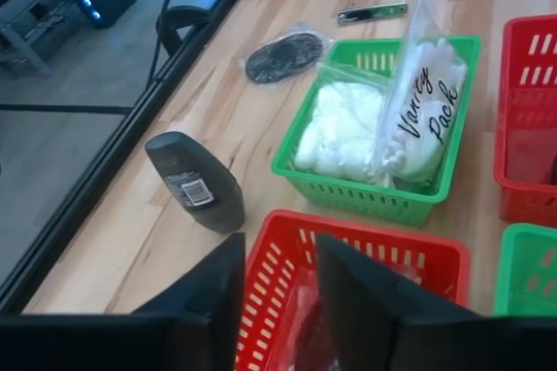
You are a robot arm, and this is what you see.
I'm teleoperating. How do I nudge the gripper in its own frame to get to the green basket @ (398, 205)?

81 mm right, 27 mm down, 100 mm forward

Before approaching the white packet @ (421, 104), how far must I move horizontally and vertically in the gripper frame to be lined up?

90 mm right, 35 mm up

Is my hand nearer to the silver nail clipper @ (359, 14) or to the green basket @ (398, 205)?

the green basket

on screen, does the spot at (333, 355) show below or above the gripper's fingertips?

below

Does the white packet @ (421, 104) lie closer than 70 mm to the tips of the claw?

no

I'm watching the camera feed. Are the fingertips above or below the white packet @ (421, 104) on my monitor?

below

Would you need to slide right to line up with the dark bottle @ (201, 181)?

no

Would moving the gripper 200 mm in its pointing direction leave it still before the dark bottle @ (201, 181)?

no

